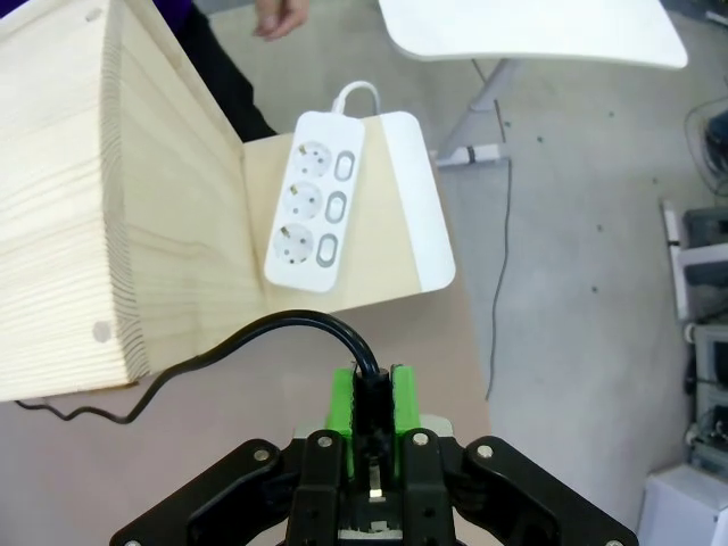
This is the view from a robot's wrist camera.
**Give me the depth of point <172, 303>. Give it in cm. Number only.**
18.2

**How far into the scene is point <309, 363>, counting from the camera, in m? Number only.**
0.466

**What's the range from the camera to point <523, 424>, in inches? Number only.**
54.6

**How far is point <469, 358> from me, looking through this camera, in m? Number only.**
0.476

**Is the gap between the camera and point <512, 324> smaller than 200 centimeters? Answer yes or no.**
Yes

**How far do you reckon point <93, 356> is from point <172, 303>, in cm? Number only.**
5.9

